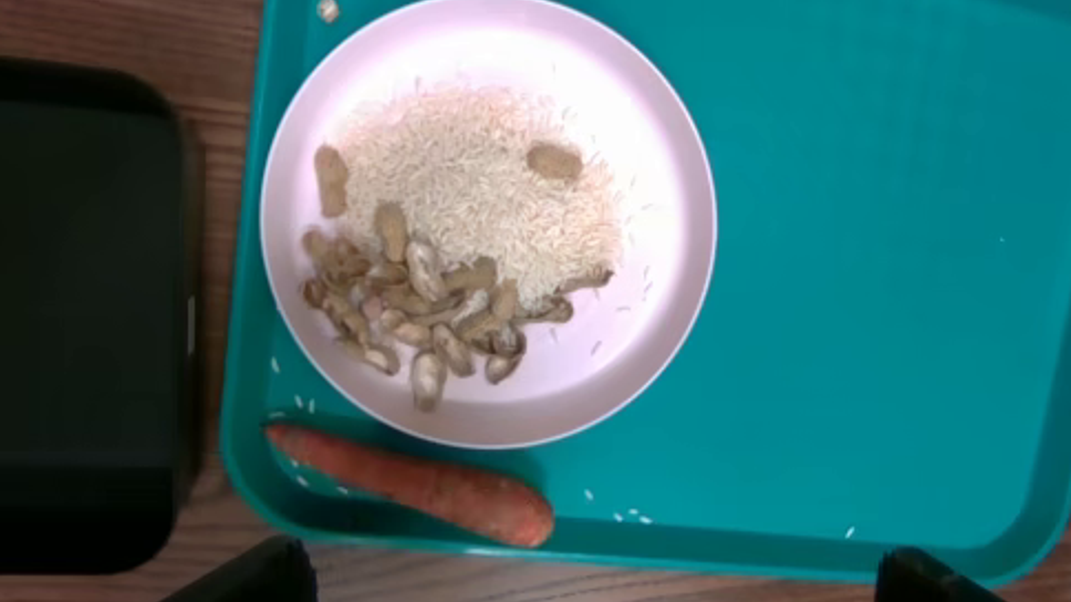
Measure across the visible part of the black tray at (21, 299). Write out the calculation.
Real size: about 20.5 cm
Opposite edges: (42, 63), (42, 572)
Apparent size = 572 - 63 = 509 px
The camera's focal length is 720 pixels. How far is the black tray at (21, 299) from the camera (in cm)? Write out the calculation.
Depth = focal length * real size / apparent size = 720 * 20.5 / 509 = 29.0 cm
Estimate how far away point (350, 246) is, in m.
0.296
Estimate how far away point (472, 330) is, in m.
0.303
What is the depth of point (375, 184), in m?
0.295
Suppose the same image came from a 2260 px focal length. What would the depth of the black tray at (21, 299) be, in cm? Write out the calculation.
Depth = focal length * real size / apparent size = 2260 * 20.5 / 509 = 91.0 cm
